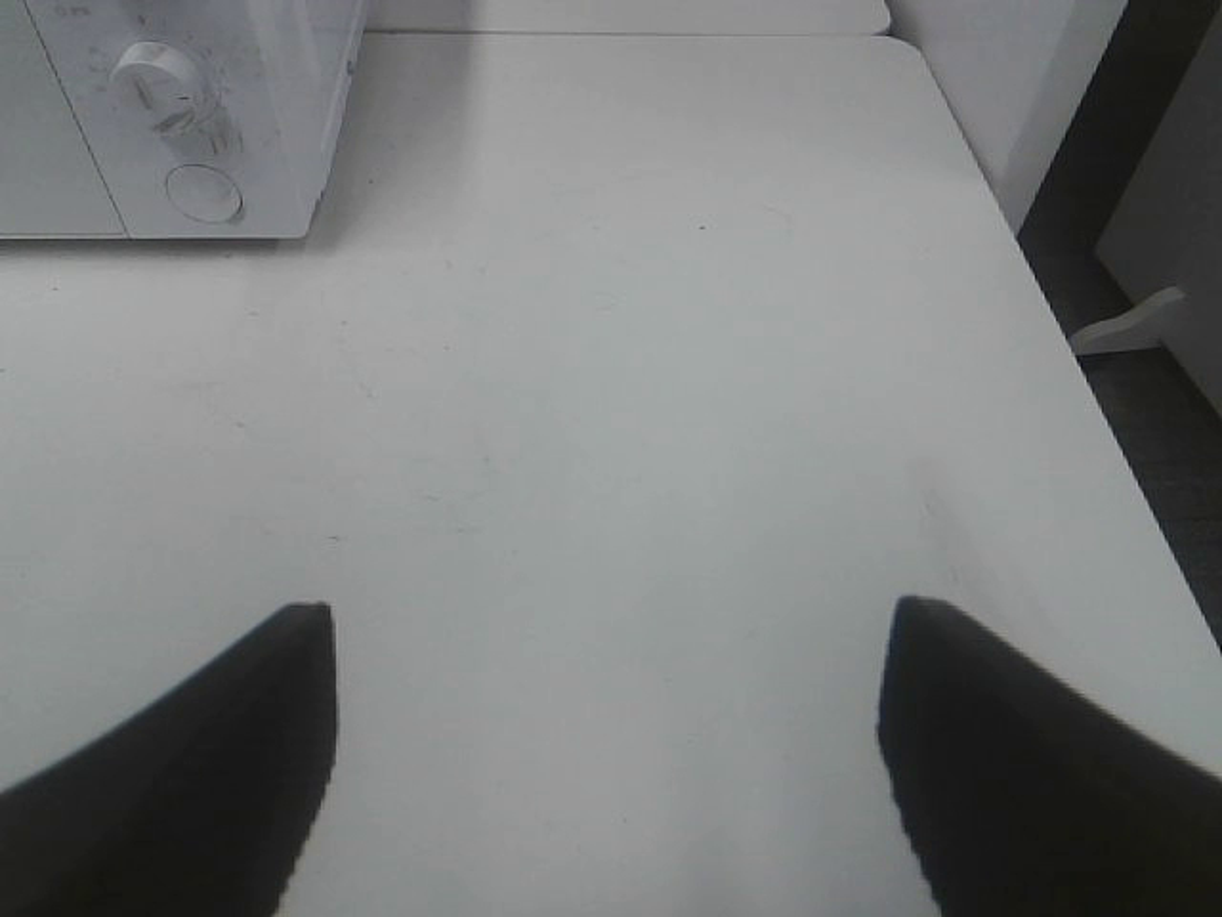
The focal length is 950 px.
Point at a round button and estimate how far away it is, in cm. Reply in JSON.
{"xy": [205, 195], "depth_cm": 48.5}
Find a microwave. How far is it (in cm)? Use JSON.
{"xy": [167, 119], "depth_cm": 43.3}
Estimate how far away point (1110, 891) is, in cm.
7.3
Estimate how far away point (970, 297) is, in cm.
52.6
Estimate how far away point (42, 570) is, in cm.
39.8
